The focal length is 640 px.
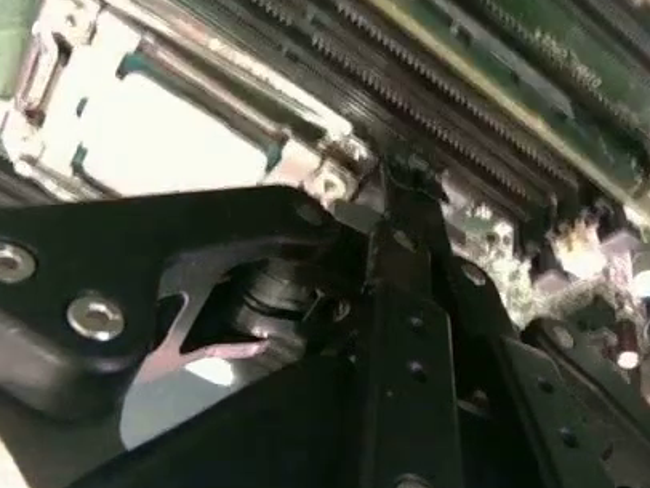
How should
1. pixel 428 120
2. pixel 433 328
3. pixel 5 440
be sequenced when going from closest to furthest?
pixel 5 440 < pixel 433 328 < pixel 428 120

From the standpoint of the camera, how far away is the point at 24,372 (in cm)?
6.8

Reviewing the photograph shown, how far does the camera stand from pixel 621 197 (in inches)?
5.33

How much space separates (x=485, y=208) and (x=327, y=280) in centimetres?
6.4

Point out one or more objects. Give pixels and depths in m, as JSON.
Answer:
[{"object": "cpu cover", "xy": [88, 24], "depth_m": 0.138}]

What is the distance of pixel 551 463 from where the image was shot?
0.245 ft

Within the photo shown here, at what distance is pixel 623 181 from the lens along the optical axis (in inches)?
5.27

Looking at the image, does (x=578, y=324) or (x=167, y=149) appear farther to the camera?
(x=578, y=324)

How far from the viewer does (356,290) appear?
0.11m

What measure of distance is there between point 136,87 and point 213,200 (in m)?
0.06

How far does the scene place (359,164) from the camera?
15.4 cm

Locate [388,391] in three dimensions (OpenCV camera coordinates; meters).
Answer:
(0.008, 0.017, 0.076)

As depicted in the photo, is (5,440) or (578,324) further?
(578,324)

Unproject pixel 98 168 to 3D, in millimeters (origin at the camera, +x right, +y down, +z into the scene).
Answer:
(-60, -20, 171)

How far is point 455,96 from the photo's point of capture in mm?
136

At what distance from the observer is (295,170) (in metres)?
0.16

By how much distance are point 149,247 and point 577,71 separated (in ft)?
0.30

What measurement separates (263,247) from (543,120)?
6.7cm
